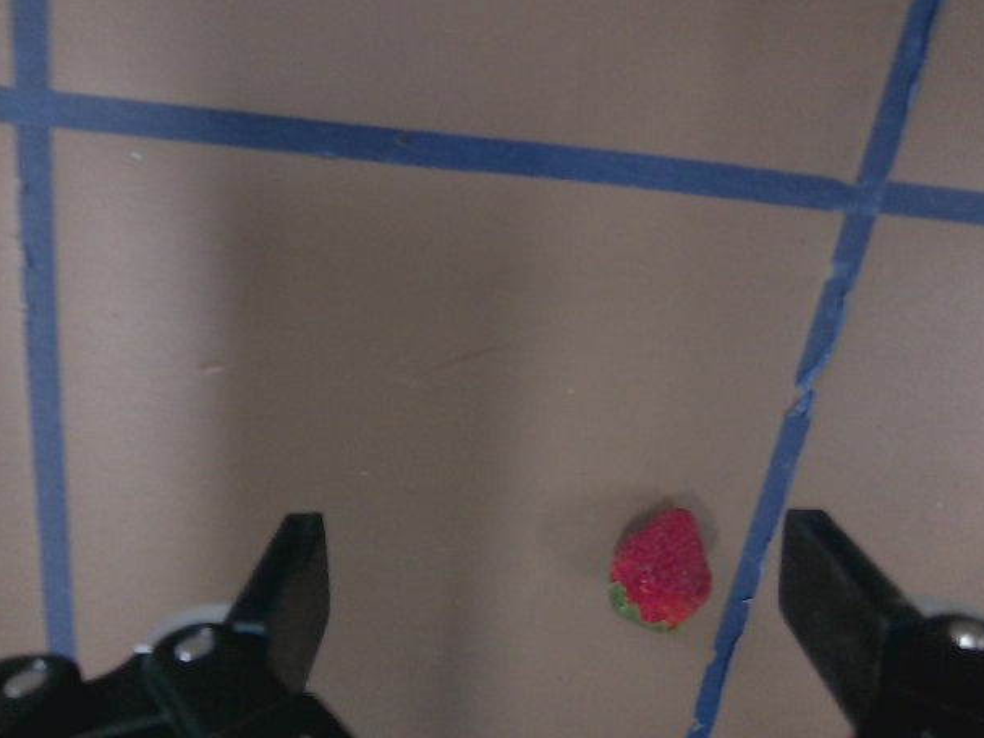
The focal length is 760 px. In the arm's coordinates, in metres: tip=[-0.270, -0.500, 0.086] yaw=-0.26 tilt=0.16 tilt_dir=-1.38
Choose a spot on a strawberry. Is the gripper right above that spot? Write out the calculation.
Strawberry: pixel (662, 568)
Where the gripper would land: (521, 380)
Error right in the picture: about 0.043 m
Error up in the picture: about -0.058 m
Picture right, in the arm's axes = (cos(yaw), sin(yaw)) = (cos(-0.26), sin(-0.26)) = (0.966, -0.257)
Picture up, in the arm's axes = (-sin(yaw), cos(yaw)) = (0.257, 0.966)
Move = error right * picture right + error up * picture up = 0.043 * (0.966, -0.257) + (-0.058) * (0.257, 0.966) = (0.027, -0.067) m
New position = tip + move = (-0.270, -0.500) + (0.027, -0.067) = (-0.243, -0.567) m
Length of the move = sqrt(0.027^2 + (-0.067)^2) = 0.072 m
Lined up (within 0.02 m)? 0.072 >= 0.02, so no
